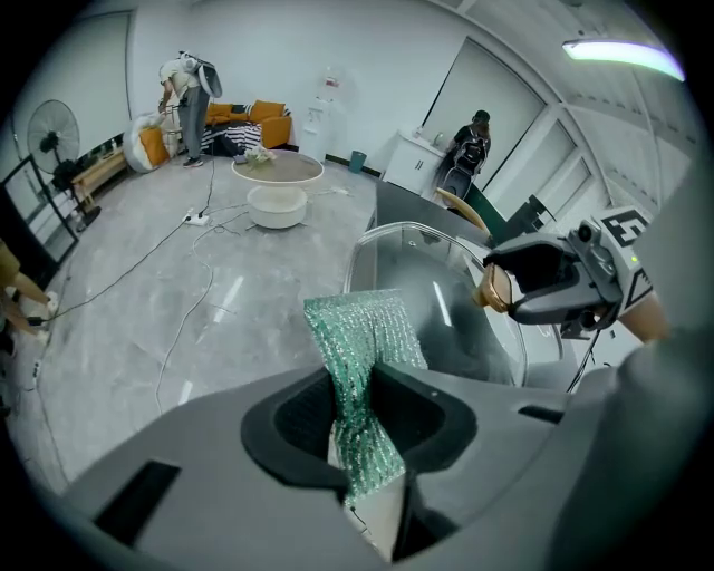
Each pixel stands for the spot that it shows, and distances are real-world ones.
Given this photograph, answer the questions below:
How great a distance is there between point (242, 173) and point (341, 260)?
0.855 meters

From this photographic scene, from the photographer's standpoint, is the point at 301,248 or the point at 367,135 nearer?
the point at 301,248

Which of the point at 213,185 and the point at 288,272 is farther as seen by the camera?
the point at 213,185

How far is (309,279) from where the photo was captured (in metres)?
1.044

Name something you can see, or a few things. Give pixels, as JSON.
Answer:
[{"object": "green scouring cloth", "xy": [363, 330]}]

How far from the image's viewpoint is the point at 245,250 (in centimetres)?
101.5

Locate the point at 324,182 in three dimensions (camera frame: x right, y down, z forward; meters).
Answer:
(-0.363, -1.205, 1.832)

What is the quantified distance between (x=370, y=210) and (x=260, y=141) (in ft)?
5.630

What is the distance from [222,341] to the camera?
0.690 meters

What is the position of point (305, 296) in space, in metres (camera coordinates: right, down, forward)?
(-0.291, 0.081, 0.972)

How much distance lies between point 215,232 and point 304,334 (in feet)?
3.329

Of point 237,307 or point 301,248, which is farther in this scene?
point 301,248

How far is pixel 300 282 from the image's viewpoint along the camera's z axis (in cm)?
101.2

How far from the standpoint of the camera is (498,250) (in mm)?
163

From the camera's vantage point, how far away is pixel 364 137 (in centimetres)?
201.9

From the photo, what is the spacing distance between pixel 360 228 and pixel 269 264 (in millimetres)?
876

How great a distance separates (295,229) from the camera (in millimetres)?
1249

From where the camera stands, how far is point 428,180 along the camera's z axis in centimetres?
197.0
